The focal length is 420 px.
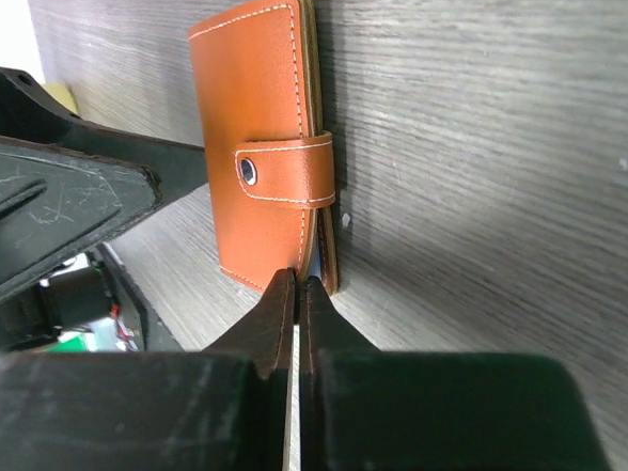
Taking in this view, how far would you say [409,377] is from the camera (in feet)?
0.110

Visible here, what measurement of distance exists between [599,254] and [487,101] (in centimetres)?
4.1

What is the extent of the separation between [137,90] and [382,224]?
22.3 cm

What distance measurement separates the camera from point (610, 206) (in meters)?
0.082

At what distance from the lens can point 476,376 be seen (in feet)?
0.111

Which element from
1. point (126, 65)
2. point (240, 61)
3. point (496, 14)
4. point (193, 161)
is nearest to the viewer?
point (496, 14)

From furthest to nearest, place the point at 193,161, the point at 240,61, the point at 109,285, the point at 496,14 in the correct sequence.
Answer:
the point at 109,285
the point at 193,161
the point at 240,61
the point at 496,14

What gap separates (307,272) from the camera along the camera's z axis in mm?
139

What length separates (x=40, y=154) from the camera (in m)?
0.128

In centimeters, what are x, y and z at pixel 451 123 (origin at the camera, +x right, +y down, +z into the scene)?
(3.4, -2.8, 10.5)

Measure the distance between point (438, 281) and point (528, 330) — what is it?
26 millimetres

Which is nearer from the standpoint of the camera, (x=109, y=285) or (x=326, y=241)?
(x=326, y=241)

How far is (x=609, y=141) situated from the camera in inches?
3.14

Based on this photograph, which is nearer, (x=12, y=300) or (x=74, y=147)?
(x=74, y=147)

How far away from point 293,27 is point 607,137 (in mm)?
82

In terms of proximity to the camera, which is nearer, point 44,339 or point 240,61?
point 240,61

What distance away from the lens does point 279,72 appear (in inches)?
4.91

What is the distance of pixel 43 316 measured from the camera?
0.405 meters

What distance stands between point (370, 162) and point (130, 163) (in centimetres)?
7.7

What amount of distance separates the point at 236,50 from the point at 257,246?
69 millimetres

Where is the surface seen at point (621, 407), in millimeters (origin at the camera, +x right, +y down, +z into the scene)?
(66, 37, 90)

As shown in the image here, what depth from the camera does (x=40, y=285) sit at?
0.419 meters

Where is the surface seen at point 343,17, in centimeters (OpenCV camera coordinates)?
(0.9, -6.5, 12.3)
